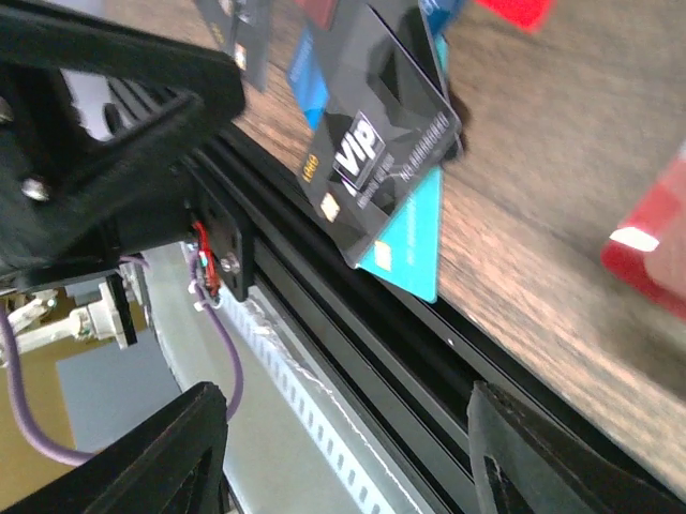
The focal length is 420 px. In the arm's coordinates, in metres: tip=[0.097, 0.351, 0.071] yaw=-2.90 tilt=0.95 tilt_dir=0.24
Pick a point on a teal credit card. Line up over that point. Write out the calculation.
Teal credit card: pixel (403, 256)
Where the gripper would land: (507, 321)
Offset right in the image ≈ -0.044 m
Offset up in the image ≈ 0.006 m
Image right, in the arm's axes = (cos(yaw), sin(yaw)) = (cos(-2.90), sin(-2.90)) = (-0.971, -0.239)
Image up, in the arm's axes = (-sin(yaw), cos(yaw)) = (0.239, -0.971)
Move = offset right * image right + offset up * image up = -0.044 * (-0.971, -0.239) + 0.006 * (0.239, -0.971) = (0.044, 0.005) m
New position = tip + move = (0.097, 0.351) + (0.044, 0.005) = (0.141, 0.356) m
Length of the move = sqrt(0.044^2 + 0.005^2) = 0.044 m
Already lined up (within 0.02 m)? 0.044 >= 0.02, so no
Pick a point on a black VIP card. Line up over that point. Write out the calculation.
Black VIP card: pixel (387, 127)
Where the gripper would land: (507, 321)
Offset right in the image ≈ -0.053 m
Offset up in the image ≈ 0.051 m
Image right, in the arm's axes = (cos(yaw), sin(yaw)) = (cos(-2.90), sin(-2.90)) = (-0.971, -0.239)
Image up, in the arm's axes = (-sin(yaw), cos(yaw)) = (0.239, -0.971)
Move = offset right * image right + offset up * image up = -0.053 * (-0.971, -0.239) + 0.051 * (0.239, -0.971) = (0.064, -0.037) m
New position = tip + move = (0.097, 0.351) + (0.064, -0.037) = (0.161, 0.314) m
Length of the move = sqrt(0.064^2 + (-0.037)^2) = 0.074 m
Already lined up (within 0.02 m)? 0.074 >= 0.02, so no
